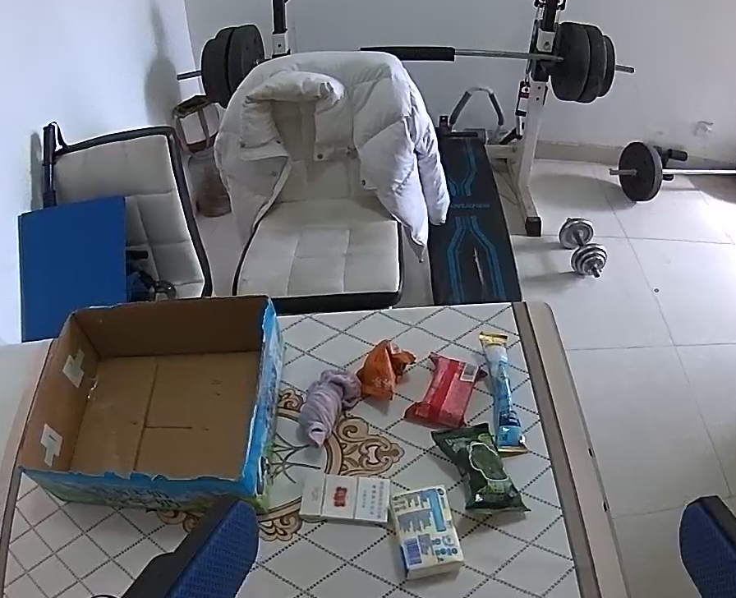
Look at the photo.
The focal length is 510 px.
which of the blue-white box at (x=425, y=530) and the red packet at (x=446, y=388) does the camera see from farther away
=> The red packet.
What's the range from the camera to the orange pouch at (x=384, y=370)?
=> 0.651 metres.
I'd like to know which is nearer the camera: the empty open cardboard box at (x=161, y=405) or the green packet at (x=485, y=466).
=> The green packet.
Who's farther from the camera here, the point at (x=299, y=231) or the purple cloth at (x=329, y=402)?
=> The point at (x=299, y=231).
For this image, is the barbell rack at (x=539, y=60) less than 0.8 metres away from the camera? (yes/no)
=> No.
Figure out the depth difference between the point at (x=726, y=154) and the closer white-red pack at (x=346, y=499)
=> 1.671 metres.
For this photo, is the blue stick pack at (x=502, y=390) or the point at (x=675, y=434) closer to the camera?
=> The blue stick pack at (x=502, y=390).
